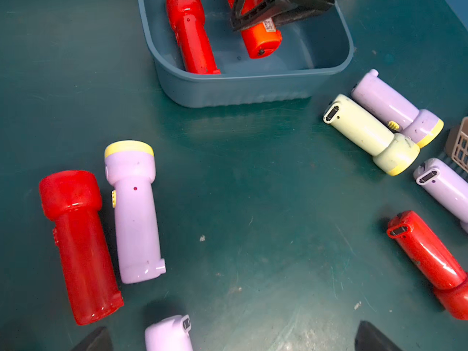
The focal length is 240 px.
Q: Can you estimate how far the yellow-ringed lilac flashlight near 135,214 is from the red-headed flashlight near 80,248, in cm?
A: 4.7 cm
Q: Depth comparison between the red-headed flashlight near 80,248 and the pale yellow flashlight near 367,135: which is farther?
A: The pale yellow flashlight
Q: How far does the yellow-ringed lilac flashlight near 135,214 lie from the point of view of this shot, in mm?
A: 210 mm
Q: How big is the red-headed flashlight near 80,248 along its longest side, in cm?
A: 11.4 cm
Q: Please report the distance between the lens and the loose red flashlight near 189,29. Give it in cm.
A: 27.4 cm
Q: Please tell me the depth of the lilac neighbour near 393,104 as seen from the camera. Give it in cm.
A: 32.7 cm
